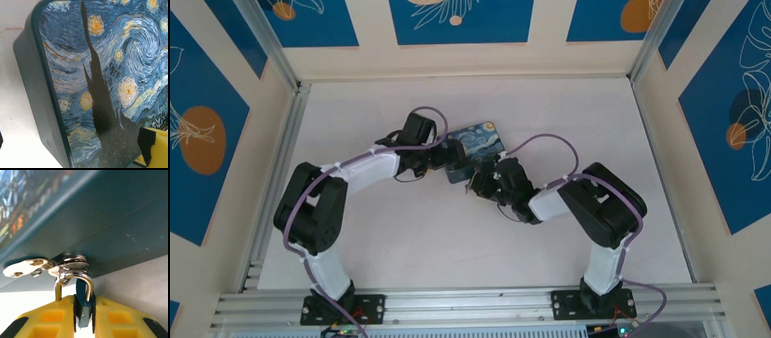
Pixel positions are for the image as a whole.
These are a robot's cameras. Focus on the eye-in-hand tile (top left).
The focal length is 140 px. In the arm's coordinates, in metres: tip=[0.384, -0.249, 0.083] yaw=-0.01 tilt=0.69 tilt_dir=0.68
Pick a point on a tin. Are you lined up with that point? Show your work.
Tin: at (112, 70)
Spot straight below the gripper: (69, 134)
Error right in the image ≈ 0.028 m
Error up in the image ≈ 0.043 m
Image right, in the arm's axes = (cos(yaw), sin(yaw)) = (cos(-0.01), sin(-0.01)) = (1.000, -0.010)
Image up, in the arm's axes = (-sin(yaw), cos(yaw)) = (0.010, 1.000)
Move = error right × image right + error up × image up = 0.028 × (1.000, -0.010) + 0.043 × (0.010, 1.000) = (0.028, 0.043) m
New position = tip + move = (0.384, -0.249) + (0.028, 0.043) = (0.412, -0.206) m
Length of the move = √(0.028² + 0.043²) = 0.051 m
Lined up (within 0.02 m)? 0.051 ≥ 0.02, so no
